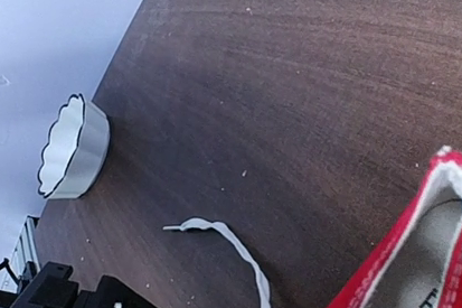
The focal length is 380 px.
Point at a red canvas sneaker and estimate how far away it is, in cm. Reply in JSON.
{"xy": [404, 306], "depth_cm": 12.8}
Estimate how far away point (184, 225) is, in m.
0.287
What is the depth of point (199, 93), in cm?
33.4
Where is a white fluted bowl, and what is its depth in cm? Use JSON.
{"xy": [78, 138], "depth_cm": 41.7}
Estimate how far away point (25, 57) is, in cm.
55.0
